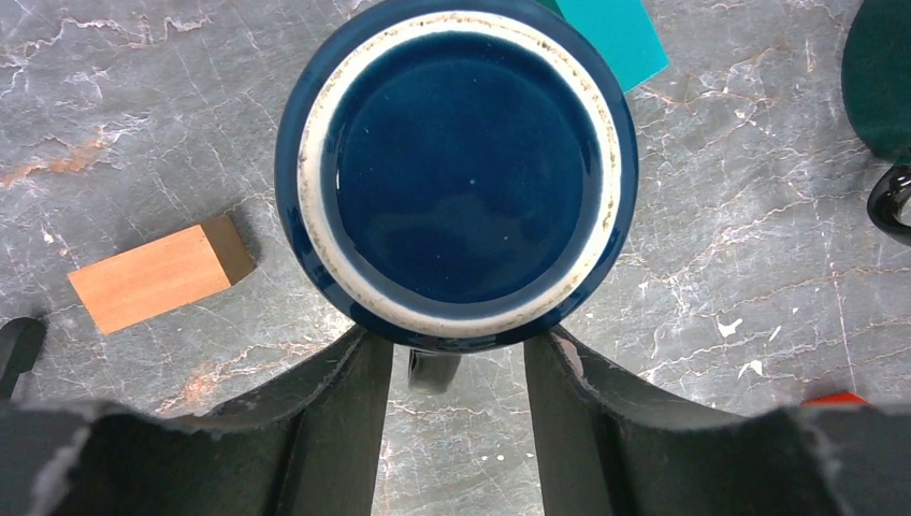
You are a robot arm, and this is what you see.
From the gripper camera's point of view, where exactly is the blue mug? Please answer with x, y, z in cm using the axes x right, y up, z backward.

(-0.1, 2.2, -10.1)

